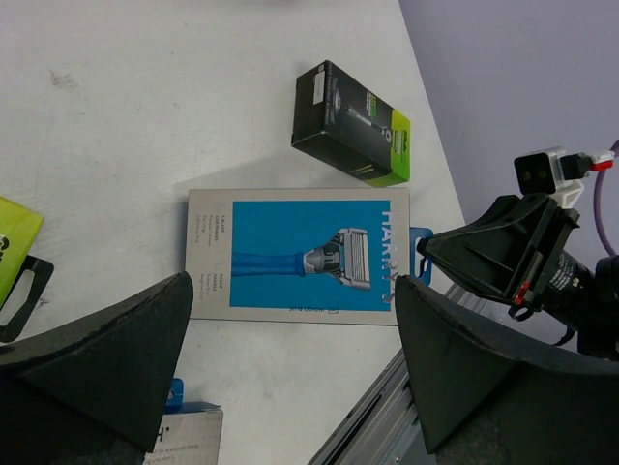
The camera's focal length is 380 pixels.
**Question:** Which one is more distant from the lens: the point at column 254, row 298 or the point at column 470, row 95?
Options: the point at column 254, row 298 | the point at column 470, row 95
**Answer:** the point at column 470, row 95

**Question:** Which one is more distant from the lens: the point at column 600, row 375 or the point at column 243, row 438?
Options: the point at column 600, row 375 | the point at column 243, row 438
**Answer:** the point at column 243, row 438

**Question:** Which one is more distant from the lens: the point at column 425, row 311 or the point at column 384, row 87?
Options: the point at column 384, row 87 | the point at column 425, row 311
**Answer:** the point at column 384, row 87

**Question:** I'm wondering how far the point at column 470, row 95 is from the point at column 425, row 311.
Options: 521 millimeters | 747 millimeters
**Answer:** 747 millimeters

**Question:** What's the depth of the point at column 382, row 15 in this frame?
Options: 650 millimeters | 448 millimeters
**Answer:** 650 millimeters

